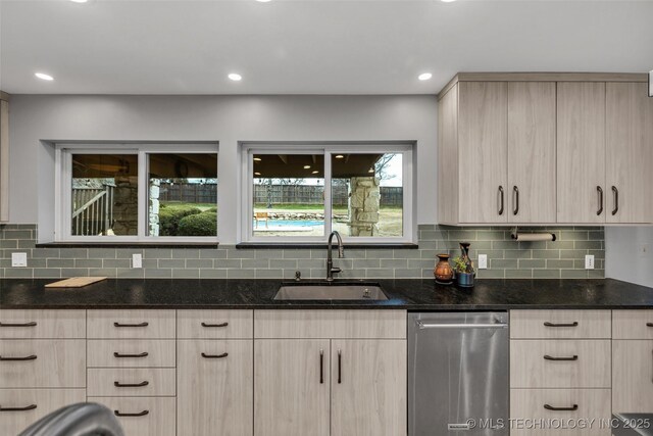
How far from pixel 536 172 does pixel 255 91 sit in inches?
80.2

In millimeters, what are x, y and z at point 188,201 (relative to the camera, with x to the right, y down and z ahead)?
(-1139, -134, 2803)

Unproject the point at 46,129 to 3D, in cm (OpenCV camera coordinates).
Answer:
(-212, -67, 257)

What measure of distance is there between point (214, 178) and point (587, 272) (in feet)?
9.84

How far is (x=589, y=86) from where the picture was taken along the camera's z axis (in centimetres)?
226

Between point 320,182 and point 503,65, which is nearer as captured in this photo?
point 503,65

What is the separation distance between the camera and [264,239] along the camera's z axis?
280 centimetres

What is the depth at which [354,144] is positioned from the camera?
108 inches

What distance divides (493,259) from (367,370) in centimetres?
136

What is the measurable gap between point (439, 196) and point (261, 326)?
1597 mm

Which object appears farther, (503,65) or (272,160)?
(272,160)

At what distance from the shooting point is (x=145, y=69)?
2.16m

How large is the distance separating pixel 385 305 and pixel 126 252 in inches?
79.7

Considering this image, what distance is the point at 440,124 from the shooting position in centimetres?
257

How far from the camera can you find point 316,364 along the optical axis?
75.6 inches

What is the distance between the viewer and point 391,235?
2.79 metres

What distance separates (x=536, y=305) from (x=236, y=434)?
1.84 metres

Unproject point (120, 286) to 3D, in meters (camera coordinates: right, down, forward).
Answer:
(-1.43, 0.47, 2.36)

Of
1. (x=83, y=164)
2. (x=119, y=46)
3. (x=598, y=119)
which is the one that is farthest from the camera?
(x=83, y=164)

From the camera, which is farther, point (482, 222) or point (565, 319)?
point (482, 222)

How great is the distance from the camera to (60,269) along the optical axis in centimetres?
261

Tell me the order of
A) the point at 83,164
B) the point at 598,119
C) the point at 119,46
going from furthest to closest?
1. the point at 83,164
2. the point at 598,119
3. the point at 119,46

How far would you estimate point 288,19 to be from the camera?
1.63 m
